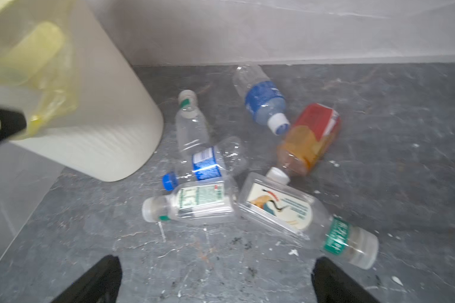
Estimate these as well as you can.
Q: If this photo were flipped upside down, would the bird-label bottle near 283,213 appear below the orange-red bottle near 311,136?
A) yes
B) no
A: B) no
Q: If the orange-red bottle near 311,136 were pushed straight away from the green-label bottle near 196,200, which way would it move from the camera's view, left or right?
A) left
B) right
A: B) right
